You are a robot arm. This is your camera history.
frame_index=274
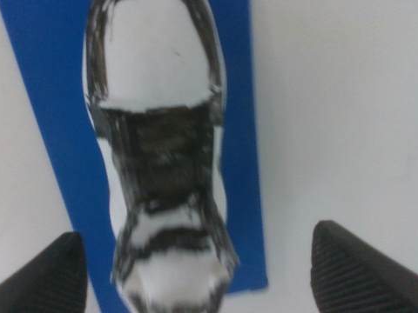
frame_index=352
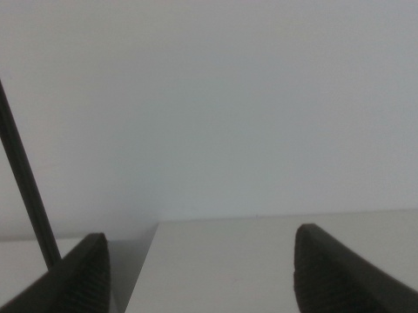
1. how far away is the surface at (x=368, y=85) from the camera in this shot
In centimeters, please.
55.0 centimetres
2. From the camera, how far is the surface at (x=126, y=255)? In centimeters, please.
73.3 centimetres
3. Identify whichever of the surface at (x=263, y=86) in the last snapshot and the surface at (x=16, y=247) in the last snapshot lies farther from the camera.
the surface at (x=16, y=247) in the last snapshot
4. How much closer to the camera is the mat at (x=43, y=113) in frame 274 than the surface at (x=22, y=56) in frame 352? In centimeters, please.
42.4 centimetres
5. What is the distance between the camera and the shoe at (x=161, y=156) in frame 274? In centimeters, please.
12.5 centimetres
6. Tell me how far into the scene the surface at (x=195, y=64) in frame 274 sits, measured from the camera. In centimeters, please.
12.4 centimetres
